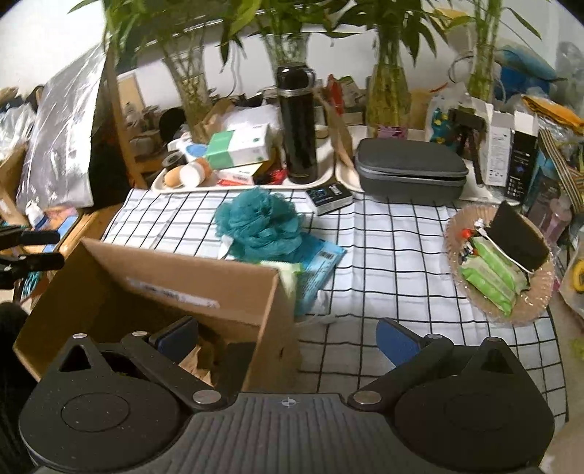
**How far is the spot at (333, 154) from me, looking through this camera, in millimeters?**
Somewhere near 590 millimeters.

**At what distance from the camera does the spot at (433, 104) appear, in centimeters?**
Maybe 51.0 centimeters.

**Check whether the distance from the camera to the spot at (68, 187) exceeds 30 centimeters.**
Yes

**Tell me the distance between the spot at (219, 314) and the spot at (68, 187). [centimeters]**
approx 71.7 centimeters

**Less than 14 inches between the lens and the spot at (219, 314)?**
Yes

